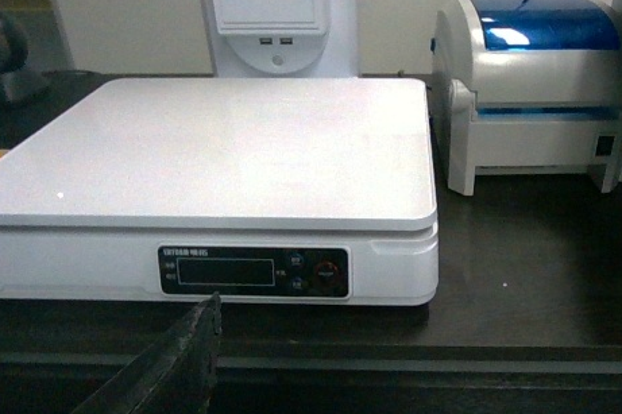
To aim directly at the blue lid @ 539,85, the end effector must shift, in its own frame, down.
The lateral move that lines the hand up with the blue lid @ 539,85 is 12 cm right.
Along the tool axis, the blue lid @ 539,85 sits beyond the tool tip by 40 cm.
